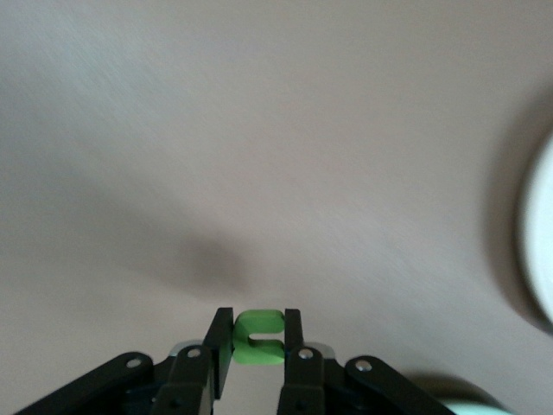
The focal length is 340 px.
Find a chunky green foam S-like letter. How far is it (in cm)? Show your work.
Pixel: (254, 322)
Edges: (258, 309), (258, 364)
Size in pixels = 364 − 309 = 55 px
Real size ≈ 2.3 cm
Distance from the camera = focal length × real size ÷ size in pixels = 340 × 2.3 ÷ 55 = 14.2 cm
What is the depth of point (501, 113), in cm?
21.1
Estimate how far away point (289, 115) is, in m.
0.195
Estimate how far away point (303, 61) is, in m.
0.194
